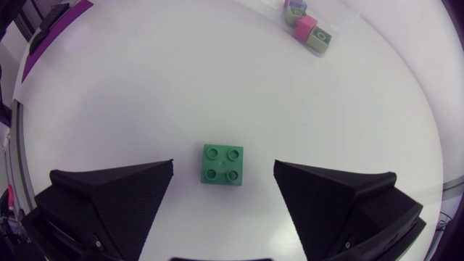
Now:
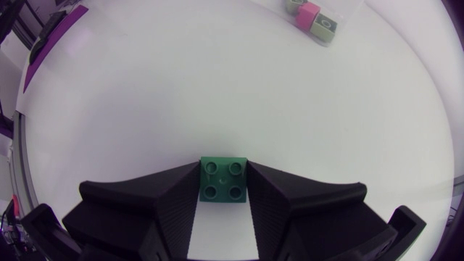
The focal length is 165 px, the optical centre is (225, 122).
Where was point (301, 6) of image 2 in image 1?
[300, 19]
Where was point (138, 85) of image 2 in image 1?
[147, 79]
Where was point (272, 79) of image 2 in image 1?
[270, 83]
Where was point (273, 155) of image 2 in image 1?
[269, 148]
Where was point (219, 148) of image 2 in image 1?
[221, 139]
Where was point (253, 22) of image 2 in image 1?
[255, 31]
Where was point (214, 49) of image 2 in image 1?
[219, 53]
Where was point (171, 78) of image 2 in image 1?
[179, 76]
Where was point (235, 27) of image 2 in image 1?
[239, 34]
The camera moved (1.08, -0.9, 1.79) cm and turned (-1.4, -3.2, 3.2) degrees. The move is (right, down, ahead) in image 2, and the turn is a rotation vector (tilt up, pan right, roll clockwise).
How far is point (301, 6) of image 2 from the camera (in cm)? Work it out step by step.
Match in image 1: (300, 19)
Lens distortion: too large to triangulate
Depth ~ 15.5 cm
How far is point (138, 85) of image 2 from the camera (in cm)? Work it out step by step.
Match in image 1: (147, 79)
Lens distortion: too large to triangulate
Depth ~ 15.7 cm
